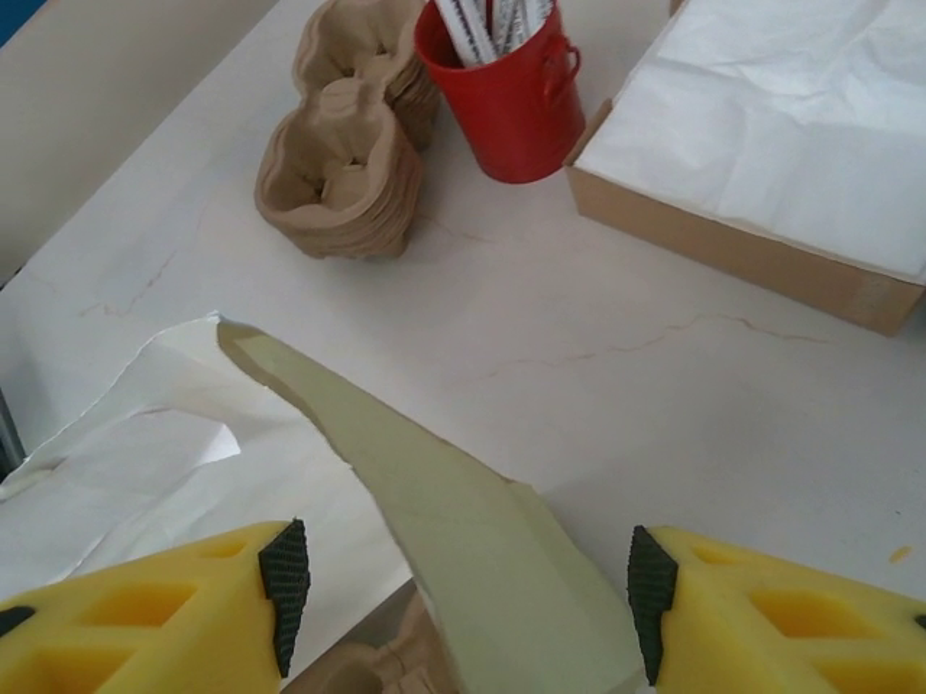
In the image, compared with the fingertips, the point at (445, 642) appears lower.
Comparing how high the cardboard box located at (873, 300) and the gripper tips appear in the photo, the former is higher.
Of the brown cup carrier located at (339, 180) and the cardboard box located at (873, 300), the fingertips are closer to the cardboard box.
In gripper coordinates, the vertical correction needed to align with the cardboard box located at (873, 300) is 3.8 cm down.
